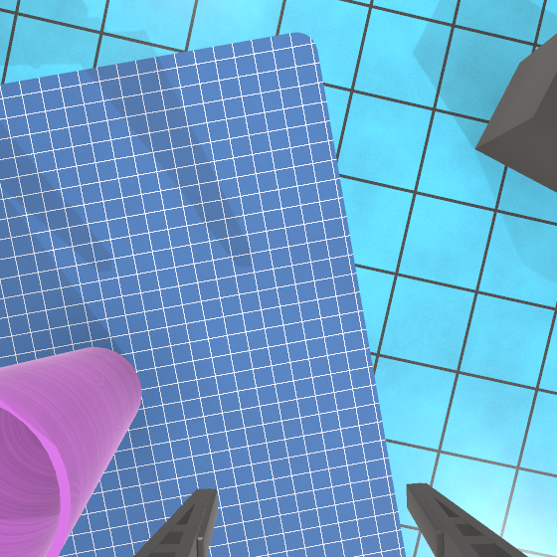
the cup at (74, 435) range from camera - 14.0 cm
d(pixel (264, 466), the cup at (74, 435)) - 12.2 cm
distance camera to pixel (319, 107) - 22.9 cm
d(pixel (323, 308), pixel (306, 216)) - 4.9 cm
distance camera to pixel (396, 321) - 23.4 cm
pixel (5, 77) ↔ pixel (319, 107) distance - 15.9 cm
